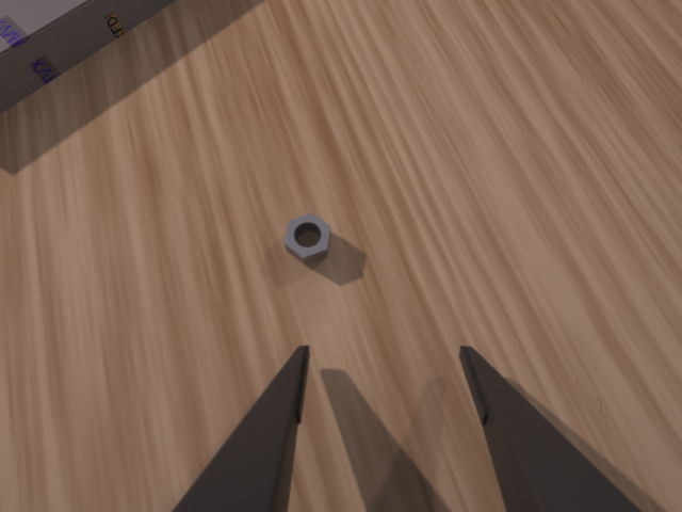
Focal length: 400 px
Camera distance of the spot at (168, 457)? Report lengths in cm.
About 13.0 centimeters.
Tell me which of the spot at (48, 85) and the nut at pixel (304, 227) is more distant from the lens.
The spot at (48, 85).
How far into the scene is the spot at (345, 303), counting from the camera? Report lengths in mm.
About 149 millimeters.
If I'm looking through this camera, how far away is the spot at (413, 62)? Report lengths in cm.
About 19.0 centimeters.
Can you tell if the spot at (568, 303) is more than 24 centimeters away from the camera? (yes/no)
No.
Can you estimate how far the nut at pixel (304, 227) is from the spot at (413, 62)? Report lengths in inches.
About 4.0 inches.
